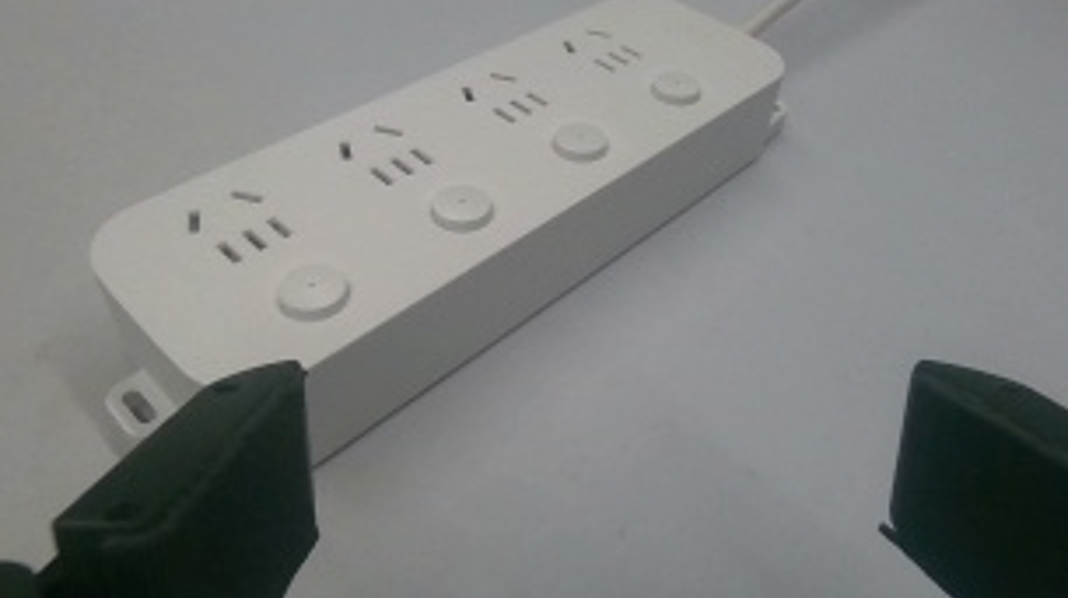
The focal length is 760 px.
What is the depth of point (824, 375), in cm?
19.8
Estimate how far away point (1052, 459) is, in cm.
7.3
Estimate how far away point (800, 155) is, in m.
0.26
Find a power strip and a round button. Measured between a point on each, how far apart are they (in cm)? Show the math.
Power strip: at (355, 257), depth ~ 16.9 cm
Round button: at (313, 292), depth ~ 15.9 cm
Difference in the image plane ~ 1.1 cm
Depth difference = 16.9 - 15.9 = 1.0 cm
Distance = sqrt(difference in the image plane**2 + depth difference**2) = sqrt(1.1**2 + 1.0**2) = 1.5 cm
